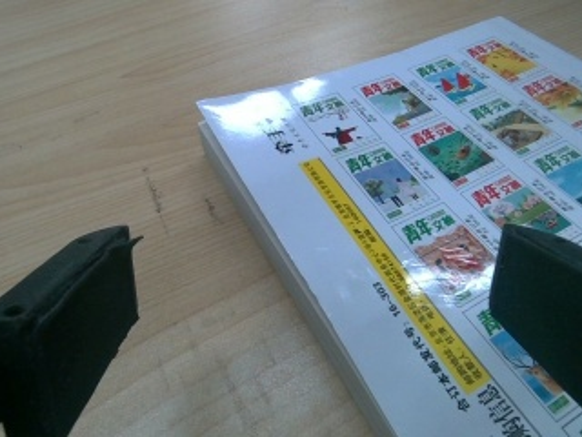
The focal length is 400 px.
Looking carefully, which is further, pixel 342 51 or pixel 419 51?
pixel 342 51

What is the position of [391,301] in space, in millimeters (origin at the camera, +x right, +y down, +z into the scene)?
(32, 26, 126)

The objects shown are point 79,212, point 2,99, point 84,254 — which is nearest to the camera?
point 84,254

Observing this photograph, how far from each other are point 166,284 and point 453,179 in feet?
0.392

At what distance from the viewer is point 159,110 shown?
212 millimetres

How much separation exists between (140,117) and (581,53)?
0.253m

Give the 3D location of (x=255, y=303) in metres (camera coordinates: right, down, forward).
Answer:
(-0.013, 0.032, 0.147)

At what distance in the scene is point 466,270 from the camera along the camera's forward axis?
13.4cm

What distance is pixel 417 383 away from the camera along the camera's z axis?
11.3cm

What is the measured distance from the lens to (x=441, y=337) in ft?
0.395

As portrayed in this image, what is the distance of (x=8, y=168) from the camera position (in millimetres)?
189

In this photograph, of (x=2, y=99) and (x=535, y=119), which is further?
(x=2, y=99)

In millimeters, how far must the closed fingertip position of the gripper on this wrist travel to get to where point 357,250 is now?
29

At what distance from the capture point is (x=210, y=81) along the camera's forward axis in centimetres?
22.6

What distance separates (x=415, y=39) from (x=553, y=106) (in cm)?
9.8

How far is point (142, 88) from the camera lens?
0.223m

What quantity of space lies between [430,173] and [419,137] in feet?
0.066

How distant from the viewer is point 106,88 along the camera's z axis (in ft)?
0.734

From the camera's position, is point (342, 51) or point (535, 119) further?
point (342, 51)

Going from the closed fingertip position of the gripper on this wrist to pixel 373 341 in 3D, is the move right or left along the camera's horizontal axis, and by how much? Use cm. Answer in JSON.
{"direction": "right", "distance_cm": 2.1}

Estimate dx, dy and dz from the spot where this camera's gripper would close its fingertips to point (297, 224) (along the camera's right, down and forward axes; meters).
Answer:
(-0.001, -0.005, 0.025)

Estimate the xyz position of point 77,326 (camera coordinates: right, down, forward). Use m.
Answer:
(-0.038, 0.019, 0.067)

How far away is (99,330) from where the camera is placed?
0.075 m

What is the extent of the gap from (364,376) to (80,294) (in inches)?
3.14

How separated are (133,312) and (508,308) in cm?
8.7

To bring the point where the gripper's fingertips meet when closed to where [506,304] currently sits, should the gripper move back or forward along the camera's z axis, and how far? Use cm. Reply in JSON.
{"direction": "back", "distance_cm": 2.1}

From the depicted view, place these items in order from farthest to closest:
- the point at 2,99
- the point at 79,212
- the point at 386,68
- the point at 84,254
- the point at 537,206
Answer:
1. the point at 2,99
2. the point at 386,68
3. the point at 79,212
4. the point at 537,206
5. the point at 84,254
